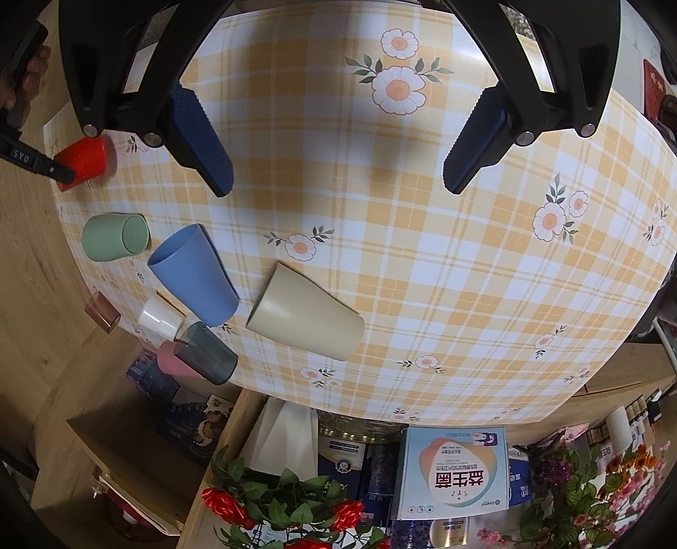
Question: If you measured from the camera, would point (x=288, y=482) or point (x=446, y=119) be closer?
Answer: point (x=446, y=119)

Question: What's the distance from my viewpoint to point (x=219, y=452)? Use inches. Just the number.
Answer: 12.7

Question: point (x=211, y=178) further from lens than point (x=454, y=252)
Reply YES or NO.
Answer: NO

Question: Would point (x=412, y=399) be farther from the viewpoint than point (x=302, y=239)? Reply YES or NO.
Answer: YES

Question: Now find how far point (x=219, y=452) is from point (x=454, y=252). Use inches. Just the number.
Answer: 18.1

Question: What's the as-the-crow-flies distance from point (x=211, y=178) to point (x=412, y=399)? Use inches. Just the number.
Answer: 16.6

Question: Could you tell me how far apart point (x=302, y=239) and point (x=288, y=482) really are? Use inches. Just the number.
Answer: 15.2

